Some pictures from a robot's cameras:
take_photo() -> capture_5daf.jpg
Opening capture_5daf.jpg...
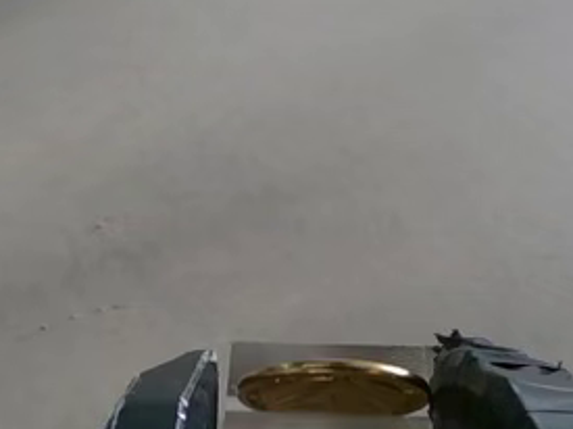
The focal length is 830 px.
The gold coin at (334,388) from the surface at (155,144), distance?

3.7 inches

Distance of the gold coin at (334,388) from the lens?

4.0 inches

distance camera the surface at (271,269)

6.1 inches

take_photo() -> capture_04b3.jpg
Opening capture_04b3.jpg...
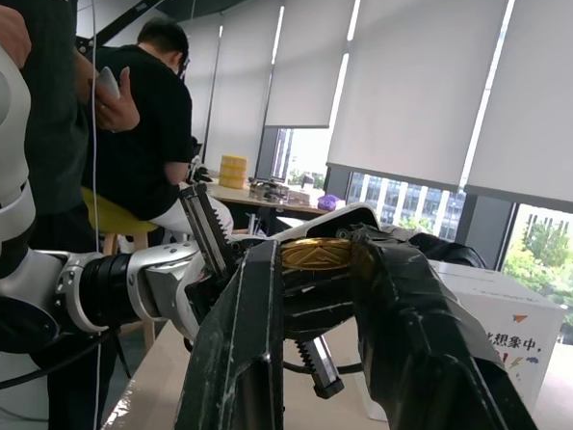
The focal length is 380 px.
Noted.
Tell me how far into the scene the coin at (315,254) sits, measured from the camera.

3.8 inches

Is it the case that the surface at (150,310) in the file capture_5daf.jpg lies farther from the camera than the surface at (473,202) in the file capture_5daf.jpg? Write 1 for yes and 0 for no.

0

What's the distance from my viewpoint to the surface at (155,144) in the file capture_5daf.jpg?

7.1 inches

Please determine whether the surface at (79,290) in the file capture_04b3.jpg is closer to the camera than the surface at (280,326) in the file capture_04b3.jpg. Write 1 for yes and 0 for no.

0

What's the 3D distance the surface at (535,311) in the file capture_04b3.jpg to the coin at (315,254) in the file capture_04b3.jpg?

13.2 inches

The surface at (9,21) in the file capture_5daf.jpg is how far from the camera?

8.4 inches

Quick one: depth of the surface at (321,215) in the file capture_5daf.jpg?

6.6 inches

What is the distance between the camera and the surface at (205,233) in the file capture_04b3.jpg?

6.5 inches

